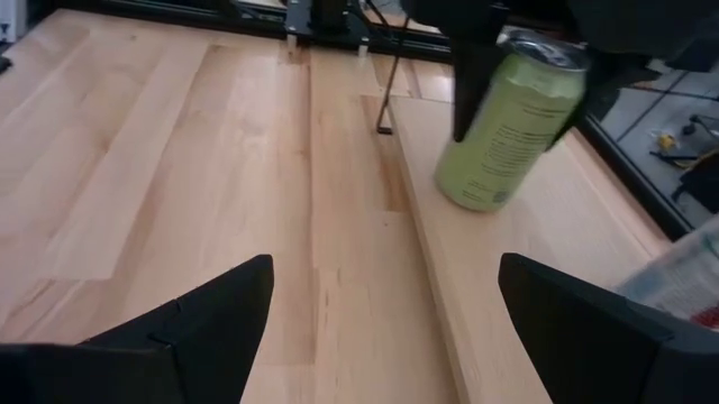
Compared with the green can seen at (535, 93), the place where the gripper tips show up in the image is lower.
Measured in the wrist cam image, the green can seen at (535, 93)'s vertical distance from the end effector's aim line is 4.2 cm up.
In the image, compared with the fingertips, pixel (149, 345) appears lower.
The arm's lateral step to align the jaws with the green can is 9.6 cm to the right.
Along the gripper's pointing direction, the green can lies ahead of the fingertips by 13.1 cm.
